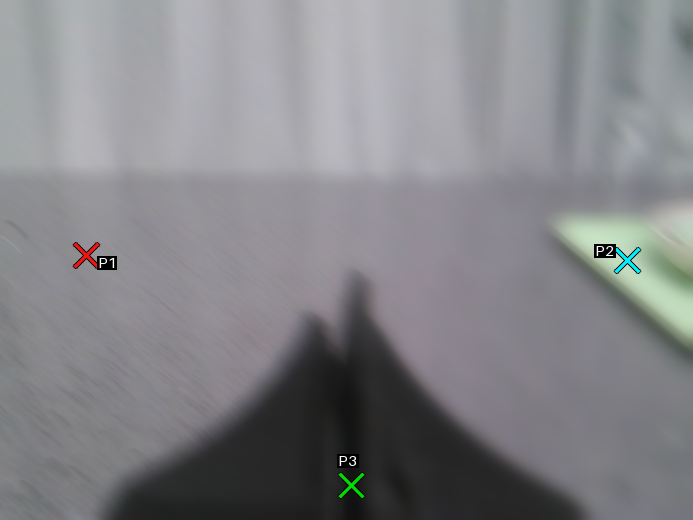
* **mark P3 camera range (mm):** 77
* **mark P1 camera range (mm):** 454
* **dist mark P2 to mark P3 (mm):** 442
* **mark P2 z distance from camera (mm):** 451
